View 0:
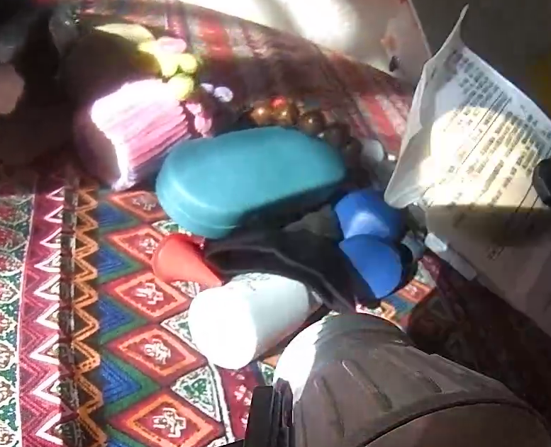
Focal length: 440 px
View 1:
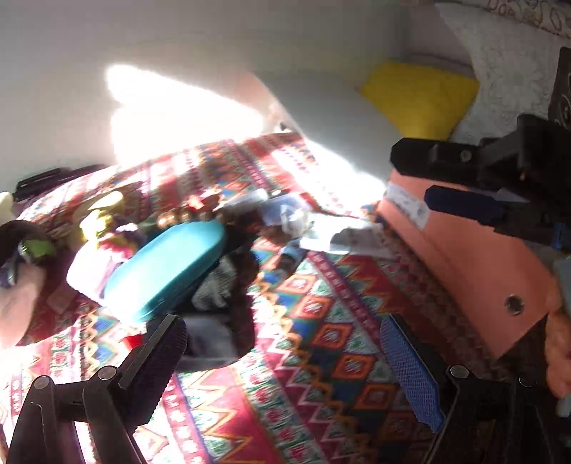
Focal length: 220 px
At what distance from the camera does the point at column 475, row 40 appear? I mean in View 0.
Approximately 66.2 cm
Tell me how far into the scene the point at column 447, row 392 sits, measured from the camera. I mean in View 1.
Approximately 4.6 cm
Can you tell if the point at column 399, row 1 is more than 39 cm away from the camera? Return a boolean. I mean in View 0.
True
